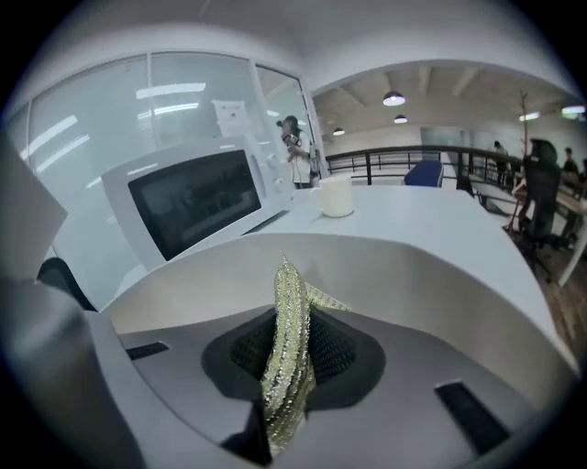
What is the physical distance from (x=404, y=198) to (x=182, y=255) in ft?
1.88

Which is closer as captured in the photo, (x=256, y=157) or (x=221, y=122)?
(x=256, y=157)

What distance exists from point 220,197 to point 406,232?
38.1 cm

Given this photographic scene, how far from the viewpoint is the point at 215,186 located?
0.879 feet

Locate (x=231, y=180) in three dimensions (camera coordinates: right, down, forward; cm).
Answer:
(-15.3, -12.5, 29.4)

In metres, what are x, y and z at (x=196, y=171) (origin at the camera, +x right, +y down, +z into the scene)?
(-0.202, -0.126, 0.230)

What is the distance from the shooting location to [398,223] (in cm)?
24.6

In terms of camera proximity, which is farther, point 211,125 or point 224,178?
point 211,125

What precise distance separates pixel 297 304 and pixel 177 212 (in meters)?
0.28

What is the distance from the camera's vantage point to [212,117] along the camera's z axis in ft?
2.86

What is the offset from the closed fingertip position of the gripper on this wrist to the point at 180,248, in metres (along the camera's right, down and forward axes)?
(-0.221, -0.025, 0.117)

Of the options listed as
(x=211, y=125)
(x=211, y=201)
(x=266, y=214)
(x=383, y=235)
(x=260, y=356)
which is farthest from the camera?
(x=211, y=125)

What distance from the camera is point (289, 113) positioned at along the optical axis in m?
1.48

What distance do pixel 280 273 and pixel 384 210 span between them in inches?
12.88

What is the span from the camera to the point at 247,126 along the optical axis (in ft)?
3.72

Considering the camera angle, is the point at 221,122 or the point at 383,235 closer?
the point at 383,235

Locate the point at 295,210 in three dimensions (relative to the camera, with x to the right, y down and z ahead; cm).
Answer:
(-0.6, -8.1, 45.6)

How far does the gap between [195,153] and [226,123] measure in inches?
47.80

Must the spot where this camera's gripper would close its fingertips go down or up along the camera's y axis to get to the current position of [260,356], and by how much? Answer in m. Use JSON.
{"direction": "down", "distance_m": 0.020}

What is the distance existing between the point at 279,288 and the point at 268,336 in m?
0.03

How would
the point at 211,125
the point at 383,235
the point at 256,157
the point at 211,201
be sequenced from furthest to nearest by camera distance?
1. the point at 211,125
2. the point at 256,157
3. the point at 211,201
4. the point at 383,235

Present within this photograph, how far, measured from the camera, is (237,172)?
30.1cm

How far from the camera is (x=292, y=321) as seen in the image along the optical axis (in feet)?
0.24

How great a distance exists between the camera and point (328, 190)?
30.5 cm

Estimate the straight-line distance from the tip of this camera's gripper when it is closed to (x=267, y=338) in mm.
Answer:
36

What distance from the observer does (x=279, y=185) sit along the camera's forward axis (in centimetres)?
40.0

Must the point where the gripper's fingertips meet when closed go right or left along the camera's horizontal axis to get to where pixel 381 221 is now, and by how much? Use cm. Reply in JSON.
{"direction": "right", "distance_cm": 18.3}
